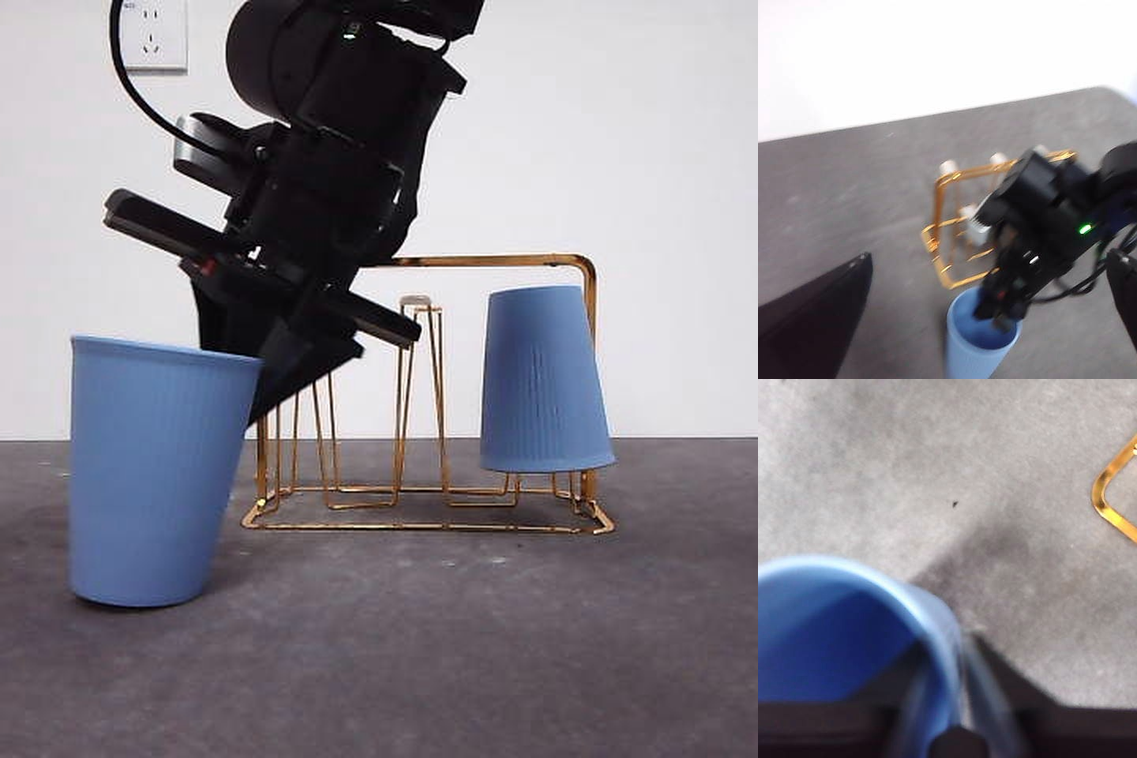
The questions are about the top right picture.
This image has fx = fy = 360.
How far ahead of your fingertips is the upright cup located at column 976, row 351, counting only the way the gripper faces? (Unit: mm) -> ~178 millimeters
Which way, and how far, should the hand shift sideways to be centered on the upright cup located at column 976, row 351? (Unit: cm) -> 1.4 centimeters left
